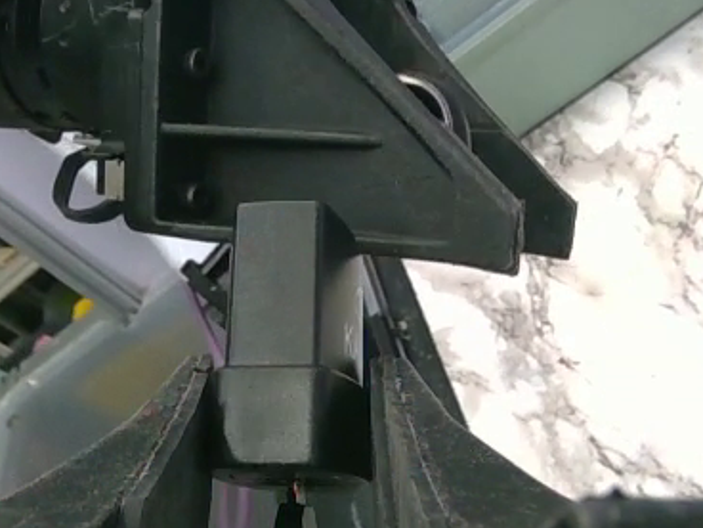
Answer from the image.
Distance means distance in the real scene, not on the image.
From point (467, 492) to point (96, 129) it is 17 cm.
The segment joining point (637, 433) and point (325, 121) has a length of 33 cm.
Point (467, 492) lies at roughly 8 cm from the camera.
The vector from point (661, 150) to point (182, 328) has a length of 50 cm.
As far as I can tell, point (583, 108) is 61 cm from the camera.
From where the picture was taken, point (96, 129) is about 22 cm away.
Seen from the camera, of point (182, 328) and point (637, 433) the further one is point (182, 328).
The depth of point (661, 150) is 53 cm.
